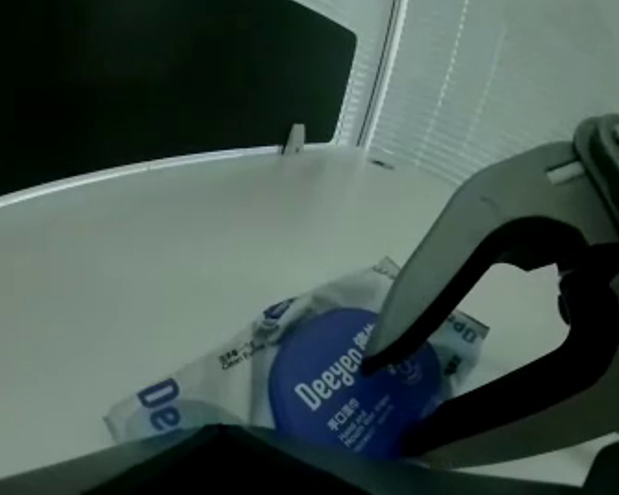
<question>Give the pixel coordinates of a white tabletop.</question>
<answer>column 0, row 321</answer>
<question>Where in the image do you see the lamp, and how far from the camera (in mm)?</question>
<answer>Not in this picture</answer>
